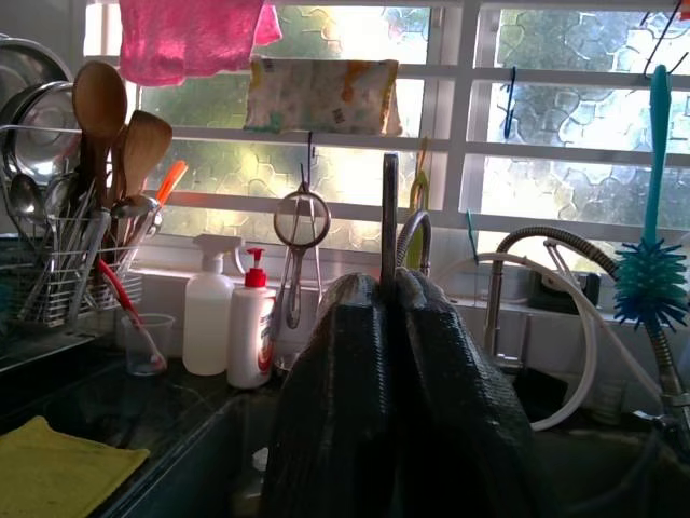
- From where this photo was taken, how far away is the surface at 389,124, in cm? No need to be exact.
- about 62 cm
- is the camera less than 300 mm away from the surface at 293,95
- no
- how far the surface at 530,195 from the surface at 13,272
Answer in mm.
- about 669 mm
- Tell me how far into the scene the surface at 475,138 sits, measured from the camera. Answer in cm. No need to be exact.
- about 61 cm
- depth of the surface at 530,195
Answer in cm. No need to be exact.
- about 63 cm
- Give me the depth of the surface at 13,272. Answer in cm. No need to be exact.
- about 49 cm
